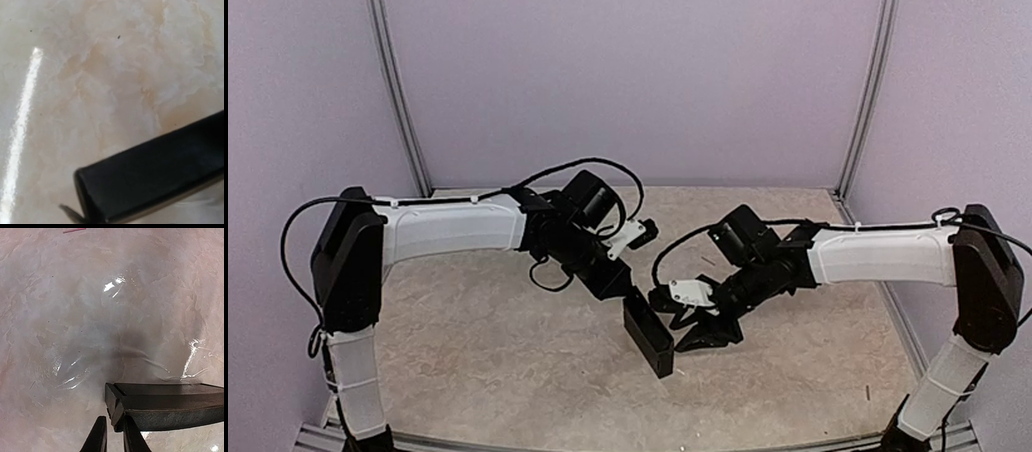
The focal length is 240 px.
If you measured straight from pixel x=181, y=214 to pixel x=41, y=100 with a ruler, what would you get, in cm?
Answer:
14.8 centimeters or so.
If you measured straight from pixel x=105, y=114 to pixel x=102, y=42 with a ruler, what would you get, in cm?
Answer:
7.0 centimeters or so.
If you measured straight from pixel x=134, y=31 to pixel x=89, y=27 with a ruler, what would you get, in cm?
Answer:
4.2 centimeters or so.
Distance of pixel x=105, y=114 from camera < 9.6 centimeters?
Answer:
no
Pixel x=134, y=31 — depth, in cm?
Answer:
22.0 centimeters from the camera.
